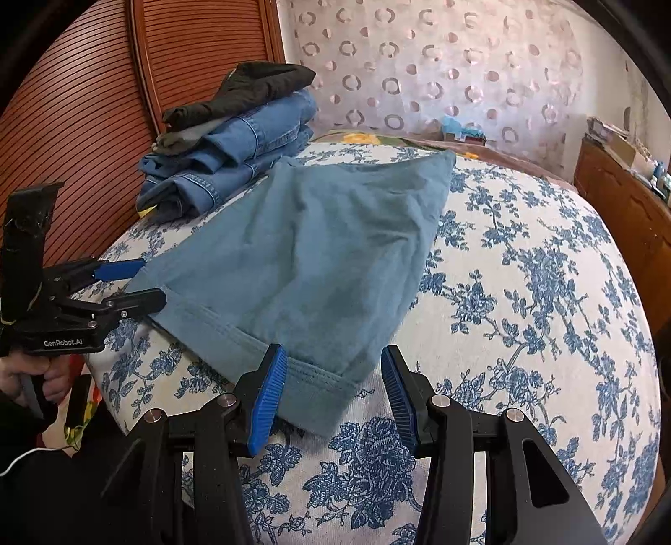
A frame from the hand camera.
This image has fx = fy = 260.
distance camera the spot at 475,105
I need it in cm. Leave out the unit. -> 136.5
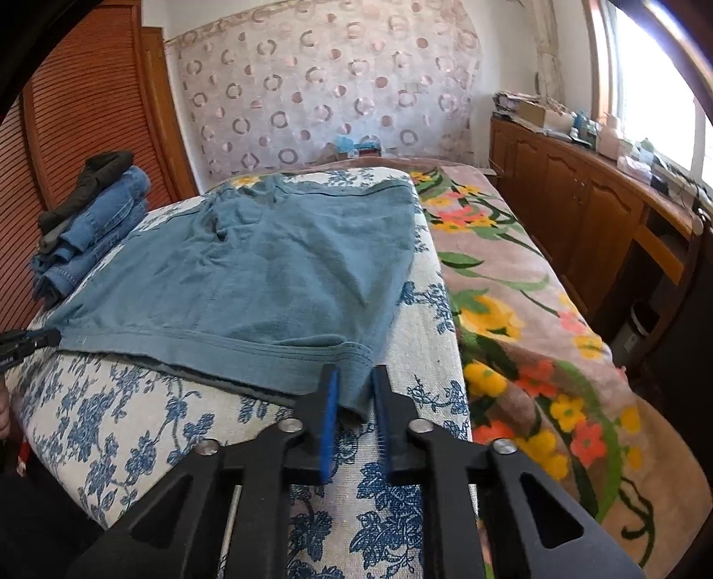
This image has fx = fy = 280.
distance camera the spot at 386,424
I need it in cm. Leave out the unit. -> 8.0
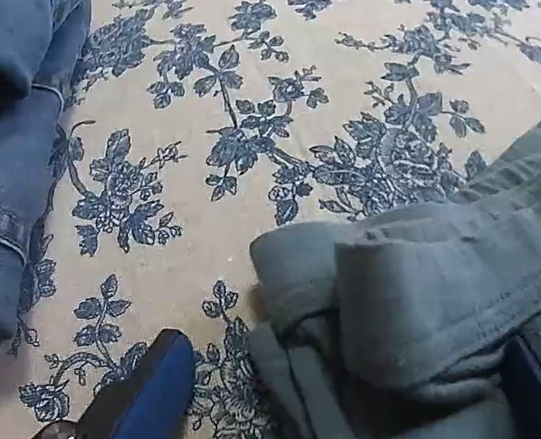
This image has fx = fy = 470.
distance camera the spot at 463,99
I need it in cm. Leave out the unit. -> 18.4
